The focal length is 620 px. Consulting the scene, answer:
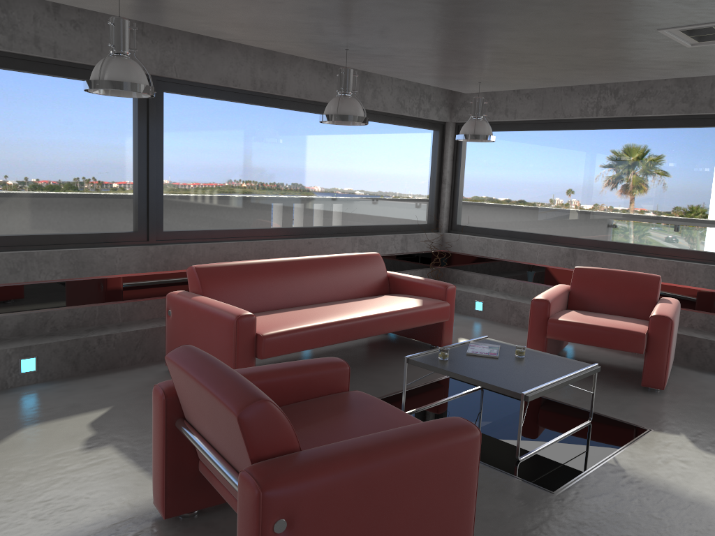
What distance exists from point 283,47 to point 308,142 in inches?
79.4

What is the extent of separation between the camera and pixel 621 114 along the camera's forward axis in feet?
22.0

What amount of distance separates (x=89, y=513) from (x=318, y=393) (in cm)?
124

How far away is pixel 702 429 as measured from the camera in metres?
4.43

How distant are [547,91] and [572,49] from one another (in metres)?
3.03

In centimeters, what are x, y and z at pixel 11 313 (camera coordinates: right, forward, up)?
(-269, 481, -35)

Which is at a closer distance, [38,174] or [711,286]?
[38,174]

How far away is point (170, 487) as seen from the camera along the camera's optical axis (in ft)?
9.45

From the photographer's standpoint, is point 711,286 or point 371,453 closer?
point 371,453

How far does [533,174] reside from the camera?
7714mm

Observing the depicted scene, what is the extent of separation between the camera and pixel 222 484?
272 centimetres

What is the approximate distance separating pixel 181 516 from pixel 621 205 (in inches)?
229

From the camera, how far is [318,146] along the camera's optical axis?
22.8ft

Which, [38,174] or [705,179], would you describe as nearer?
[38,174]

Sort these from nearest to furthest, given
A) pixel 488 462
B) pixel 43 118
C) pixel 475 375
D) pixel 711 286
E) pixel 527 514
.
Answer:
pixel 527 514 < pixel 488 462 < pixel 475 375 < pixel 43 118 < pixel 711 286

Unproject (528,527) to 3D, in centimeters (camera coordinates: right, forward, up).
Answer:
(84, 305, -128)

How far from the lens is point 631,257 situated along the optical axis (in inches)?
265

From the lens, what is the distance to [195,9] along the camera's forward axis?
12.5 feet

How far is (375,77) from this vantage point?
7.22m

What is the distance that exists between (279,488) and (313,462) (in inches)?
6.5

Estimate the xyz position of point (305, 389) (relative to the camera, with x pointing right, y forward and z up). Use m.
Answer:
(-0.27, 3.23, -0.63)

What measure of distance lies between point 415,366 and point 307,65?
131 inches

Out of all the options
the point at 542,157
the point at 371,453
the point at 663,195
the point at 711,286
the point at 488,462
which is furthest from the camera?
the point at 542,157
